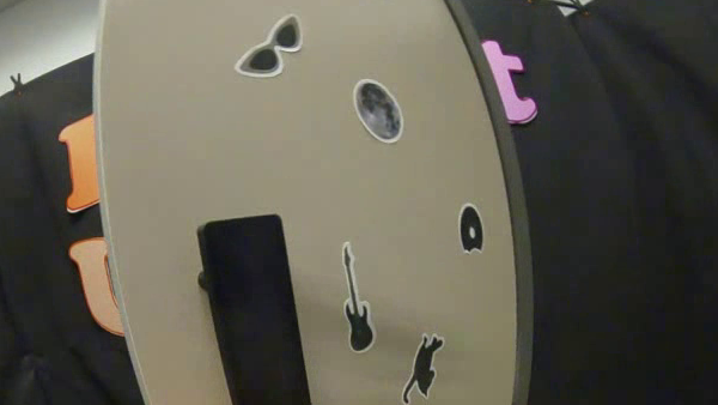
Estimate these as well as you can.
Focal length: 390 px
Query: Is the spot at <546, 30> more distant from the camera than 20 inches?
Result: yes
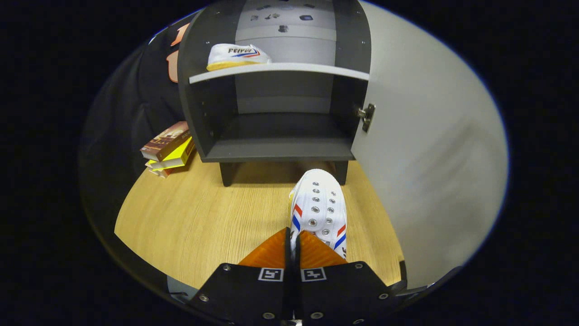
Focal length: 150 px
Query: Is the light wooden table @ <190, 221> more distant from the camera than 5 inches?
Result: yes
